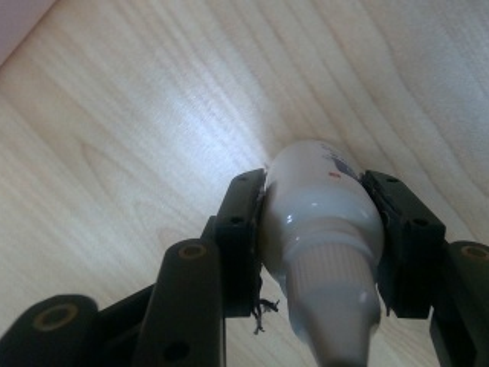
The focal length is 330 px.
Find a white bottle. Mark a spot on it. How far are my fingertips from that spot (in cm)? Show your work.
Where the fingertips would meet: pixel (306, 202), depth ≈ 11.2 cm
White bottle: pixel (320, 240), depth ≈ 7.1 cm
Ahead = object depth - fingertip depth = 7.1 - 11.2 = -4.1 cm
Right of the fingertips ≈ 0.0 cm
Down from the fingertips ≈ 0.6 cm
Straight-line distance = sqrt(ahead^2 + right^2 + down^2) = sqrt((-4.1)^2 + 0.0^2 + 0.6^2) = 4.1 cm
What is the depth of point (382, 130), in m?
0.121
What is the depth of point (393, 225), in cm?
7.8
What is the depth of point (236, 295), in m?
0.078
